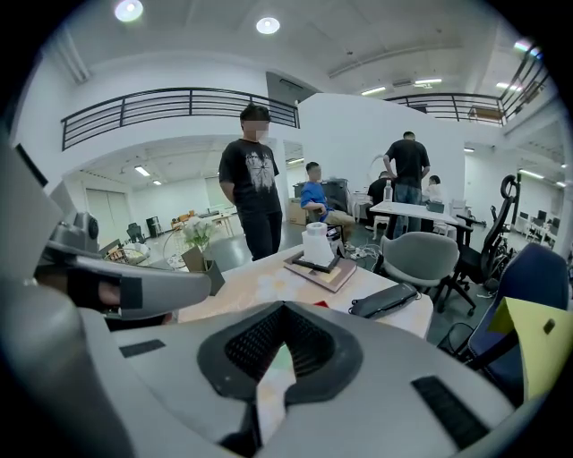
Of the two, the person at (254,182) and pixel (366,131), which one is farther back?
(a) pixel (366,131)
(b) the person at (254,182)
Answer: a
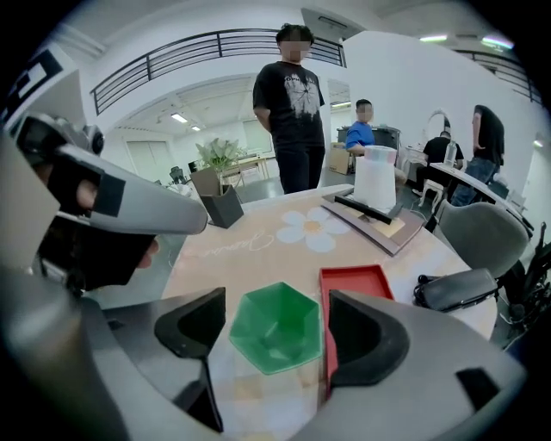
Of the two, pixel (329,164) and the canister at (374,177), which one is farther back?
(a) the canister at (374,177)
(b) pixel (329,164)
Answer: b
